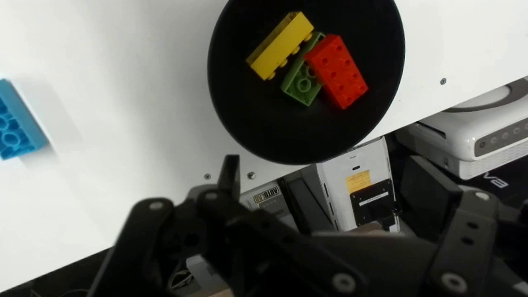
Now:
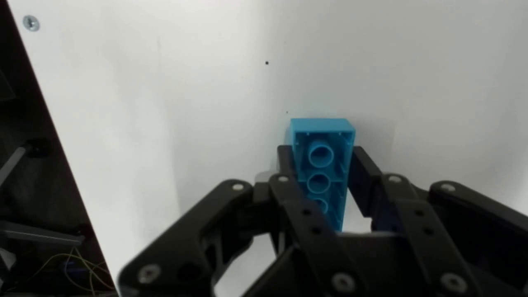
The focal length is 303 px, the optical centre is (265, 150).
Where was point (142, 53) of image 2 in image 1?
out of view
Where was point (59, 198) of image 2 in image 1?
out of view
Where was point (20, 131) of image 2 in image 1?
out of view
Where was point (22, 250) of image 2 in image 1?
out of view
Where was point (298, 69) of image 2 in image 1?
out of view
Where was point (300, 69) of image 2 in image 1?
out of view
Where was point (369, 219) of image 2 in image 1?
on the gripper
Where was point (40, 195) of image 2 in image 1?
out of view
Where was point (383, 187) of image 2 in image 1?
on the gripper
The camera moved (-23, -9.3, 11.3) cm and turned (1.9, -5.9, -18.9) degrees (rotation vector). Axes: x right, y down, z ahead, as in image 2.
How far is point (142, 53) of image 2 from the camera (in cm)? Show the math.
In image 1: out of view, so can't triangulate
Depth by eye ≈ 17.8 cm
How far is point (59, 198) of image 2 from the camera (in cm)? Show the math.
In image 1: out of view, so can't triangulate
Depth by eye ≈ 105.6 cm
